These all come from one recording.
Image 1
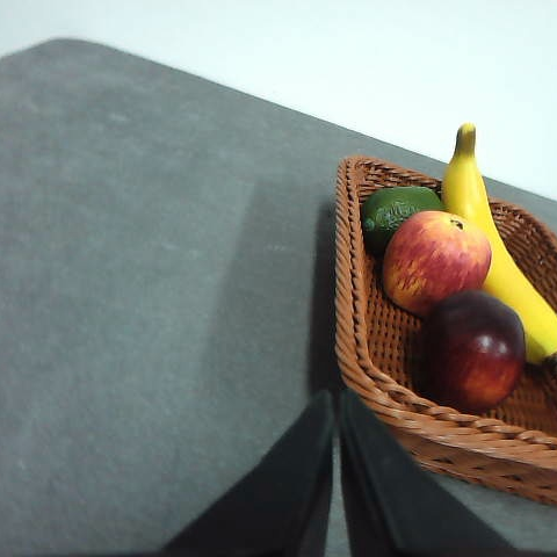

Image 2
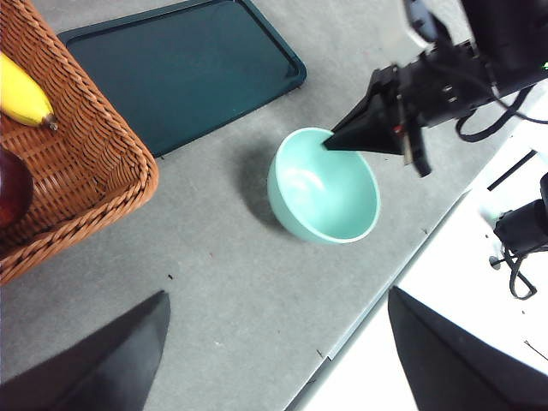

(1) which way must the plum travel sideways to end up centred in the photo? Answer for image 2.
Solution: Right.
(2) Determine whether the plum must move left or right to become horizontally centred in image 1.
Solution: Left.
